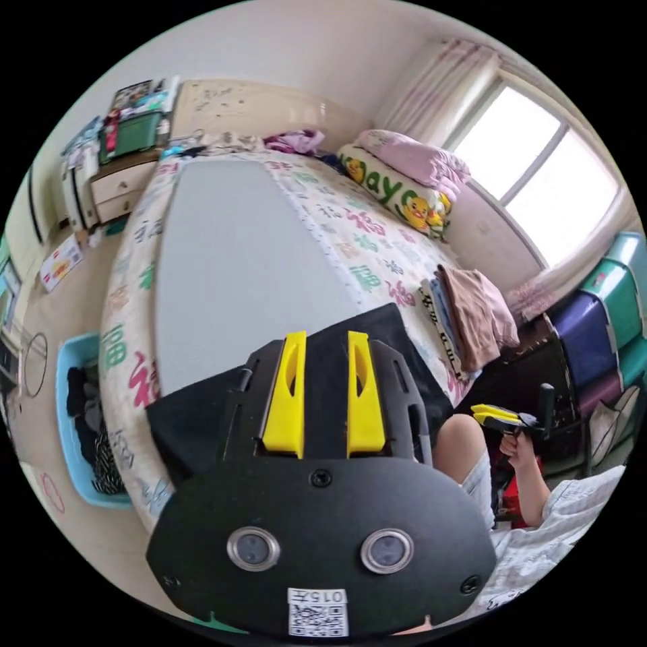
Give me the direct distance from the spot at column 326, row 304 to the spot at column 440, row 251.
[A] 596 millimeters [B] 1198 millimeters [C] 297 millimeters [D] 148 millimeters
B
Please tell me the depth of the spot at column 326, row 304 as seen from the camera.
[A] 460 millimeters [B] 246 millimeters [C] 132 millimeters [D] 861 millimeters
A
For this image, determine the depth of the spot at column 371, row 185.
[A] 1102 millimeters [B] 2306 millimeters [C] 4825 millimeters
A
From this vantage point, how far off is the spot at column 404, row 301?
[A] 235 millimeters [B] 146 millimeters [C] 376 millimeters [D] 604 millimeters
D
